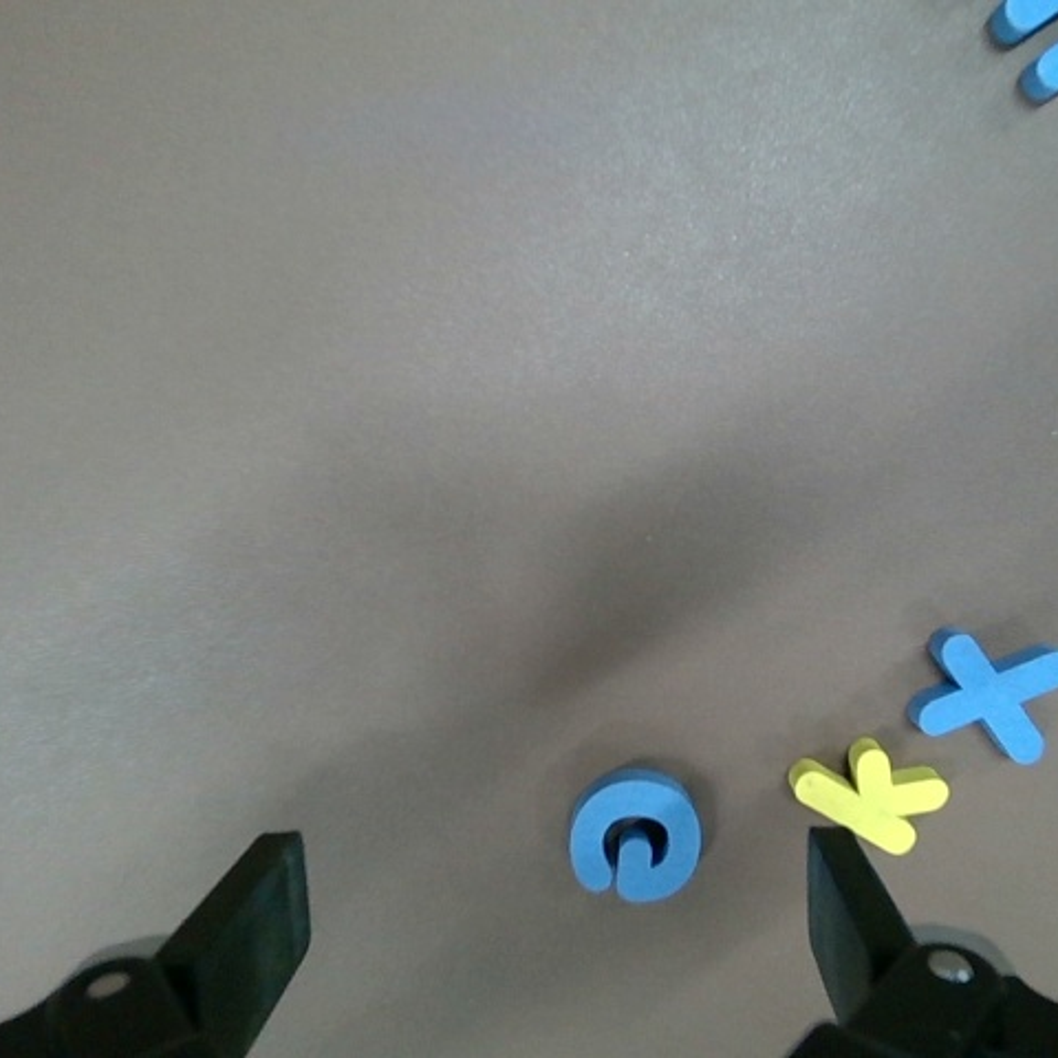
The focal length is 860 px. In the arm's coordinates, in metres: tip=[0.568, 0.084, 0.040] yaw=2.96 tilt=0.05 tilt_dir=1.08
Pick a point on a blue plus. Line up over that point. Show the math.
Blue plus: at (990, 693)
Going straight down, the gripper lands at: (571, 746)
Error right in the picture: about 0.100 m
Error up in the picture: about 0.014 m
Picture right, in the arm's axes = (cos(yaw), sin(yaw)) = (cos(2.96), sin(2.96)) = (-0.984, 0.181)
Picture up, in the arm's axes = (-sin(yaw), cos(yaw)) = (-0.181, -0.984)
Move = error right * picture right + error up * picture up = 0.100 * (-0.984, 0.181) + 0.014 * (-0.181, -0.984) = (-0.101, 0.004) m
New position = tip + move = (0.568, 0.084) + (-0.101, 0.004) = (0.467, 0.088) m
Length of the move = sqrt((-0.101)^2 + 0.004^2) = 0.101 m
Lined up to begin with (within 0.02 m)? 0.101 >= 0.02, so no
